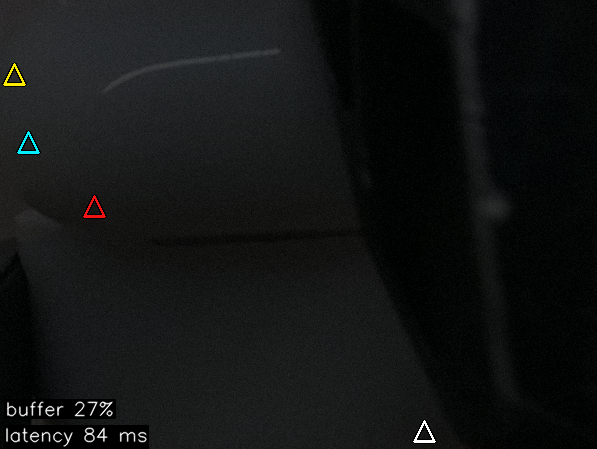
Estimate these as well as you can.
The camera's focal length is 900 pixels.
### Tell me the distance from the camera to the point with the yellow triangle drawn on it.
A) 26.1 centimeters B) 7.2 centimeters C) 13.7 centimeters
B

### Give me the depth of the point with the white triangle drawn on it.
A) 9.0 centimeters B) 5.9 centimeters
A

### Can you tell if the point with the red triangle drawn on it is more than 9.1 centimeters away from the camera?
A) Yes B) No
B

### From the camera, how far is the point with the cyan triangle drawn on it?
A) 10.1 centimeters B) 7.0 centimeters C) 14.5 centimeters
B

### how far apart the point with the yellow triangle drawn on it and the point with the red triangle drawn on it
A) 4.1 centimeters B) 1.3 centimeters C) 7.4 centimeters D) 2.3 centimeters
B

